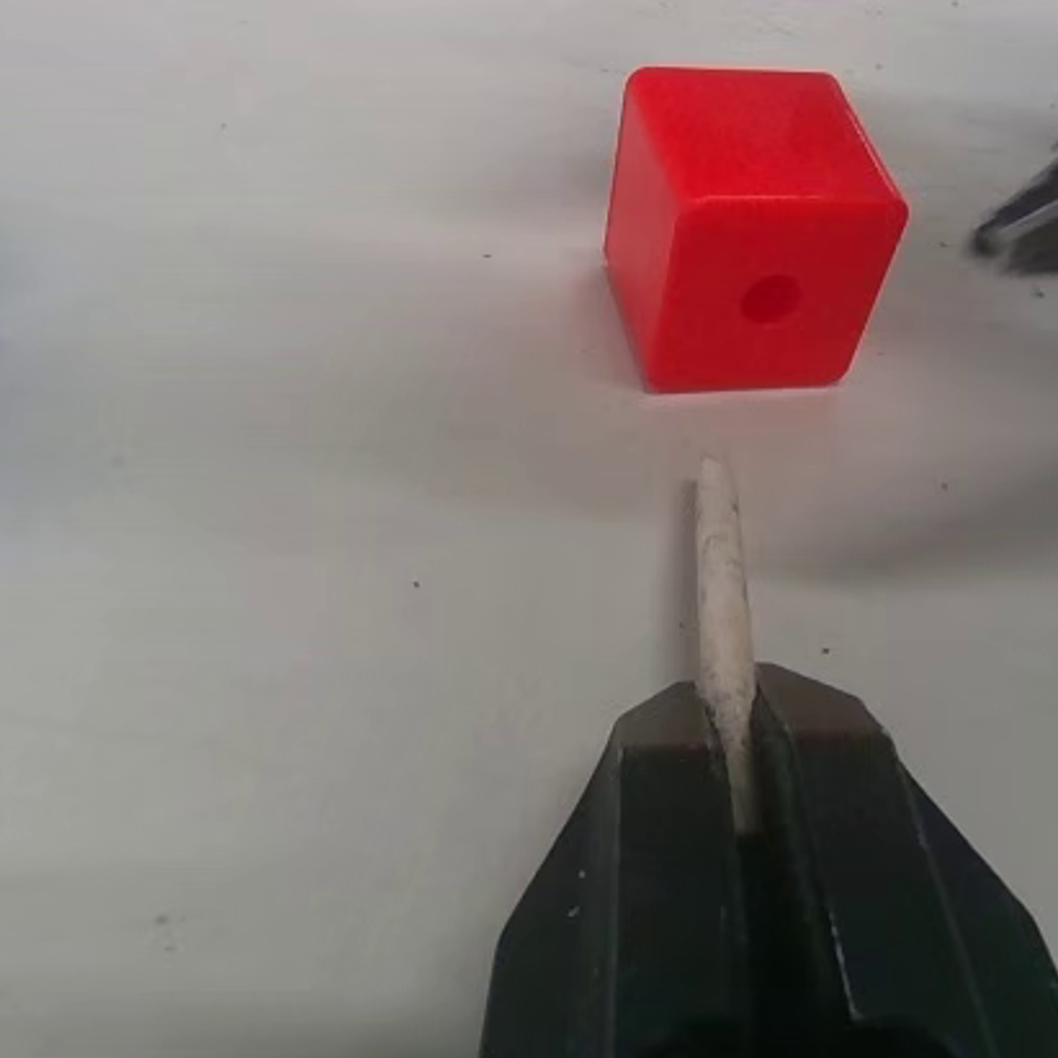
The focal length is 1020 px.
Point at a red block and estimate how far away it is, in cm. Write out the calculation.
Position in the image: (747, 230)
Opposite edges: (755, 70), (755, 389)
Apparent size = 389 - 70 = 319 px
Physical size ≈ 4.1 cm
Distance from the camera = focal length × physical size / apparent size = 1020 × 4.1 / 319 = 13.1 cm
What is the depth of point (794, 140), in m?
0.13
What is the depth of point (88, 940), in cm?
9.0
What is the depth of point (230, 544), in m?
0.12
